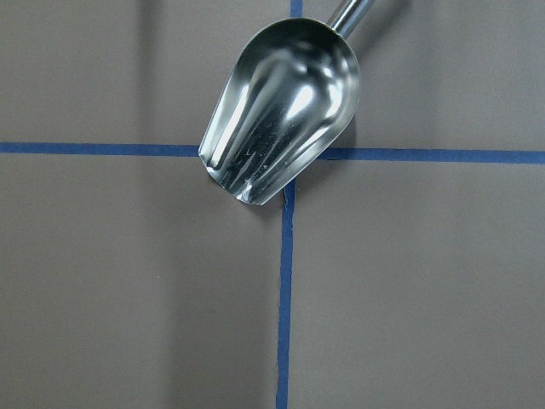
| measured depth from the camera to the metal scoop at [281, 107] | 12.1 in |
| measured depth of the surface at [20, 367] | 14.1 in |
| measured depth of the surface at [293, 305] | 13.1 in |
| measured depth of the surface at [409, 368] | 12.6 in |
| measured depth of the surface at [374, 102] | 12.7 in |
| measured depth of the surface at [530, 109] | 12.2 in |
